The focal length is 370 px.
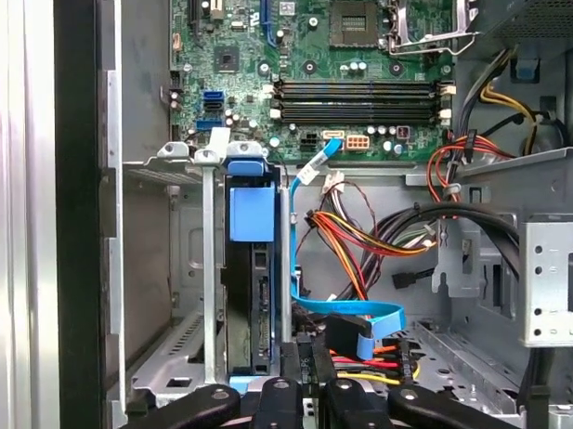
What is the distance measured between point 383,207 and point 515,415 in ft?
0.612

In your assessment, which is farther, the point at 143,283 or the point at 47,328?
the point at 47,328

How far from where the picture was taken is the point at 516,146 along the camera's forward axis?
33.5cm

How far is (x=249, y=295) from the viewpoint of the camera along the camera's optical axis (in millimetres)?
184

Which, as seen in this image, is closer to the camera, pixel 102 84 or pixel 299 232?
pixel 102 84

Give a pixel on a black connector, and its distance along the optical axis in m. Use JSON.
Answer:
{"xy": [345, 331], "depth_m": 0.128}

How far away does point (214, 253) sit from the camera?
0.185 metres

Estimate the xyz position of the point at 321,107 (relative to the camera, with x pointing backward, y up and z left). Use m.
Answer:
(-0.316, 0.092, -0.030)

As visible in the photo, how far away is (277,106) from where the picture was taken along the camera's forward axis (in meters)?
0.303

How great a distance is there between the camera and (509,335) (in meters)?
0.245

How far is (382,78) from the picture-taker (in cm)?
32.2

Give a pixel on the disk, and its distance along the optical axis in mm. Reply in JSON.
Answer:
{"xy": [257, 297], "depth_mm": 185}

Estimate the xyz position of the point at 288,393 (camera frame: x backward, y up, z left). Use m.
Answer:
(-0.106, -0.052, -0.001)

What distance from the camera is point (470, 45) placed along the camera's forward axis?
305 millimetres

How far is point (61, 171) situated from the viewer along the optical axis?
162mm

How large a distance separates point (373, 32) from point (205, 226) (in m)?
0.244

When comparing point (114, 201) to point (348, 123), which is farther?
point (348, 123)

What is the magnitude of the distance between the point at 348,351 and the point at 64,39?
0.176 m

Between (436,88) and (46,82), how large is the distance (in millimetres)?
347
